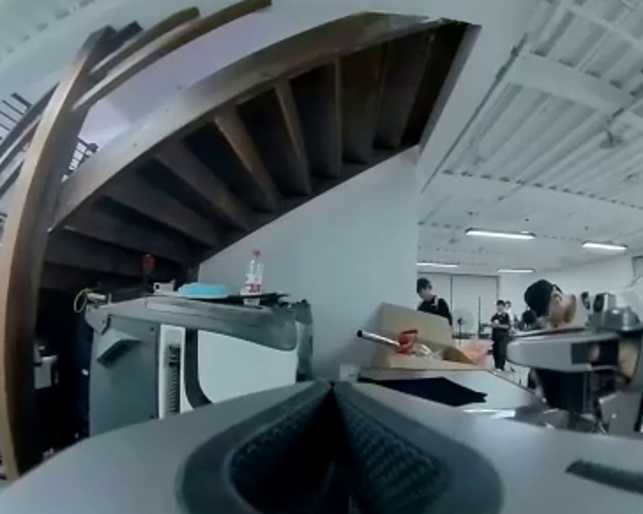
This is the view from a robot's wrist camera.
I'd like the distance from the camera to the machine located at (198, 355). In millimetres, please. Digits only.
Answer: 676
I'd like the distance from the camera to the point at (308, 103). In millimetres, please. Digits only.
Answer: 1261
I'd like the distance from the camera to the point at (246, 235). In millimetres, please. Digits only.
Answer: 2074
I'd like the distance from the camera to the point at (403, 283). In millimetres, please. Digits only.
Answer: 2098
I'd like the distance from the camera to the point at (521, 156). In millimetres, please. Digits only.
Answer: 2177
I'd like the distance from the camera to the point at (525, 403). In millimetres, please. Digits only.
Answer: 578
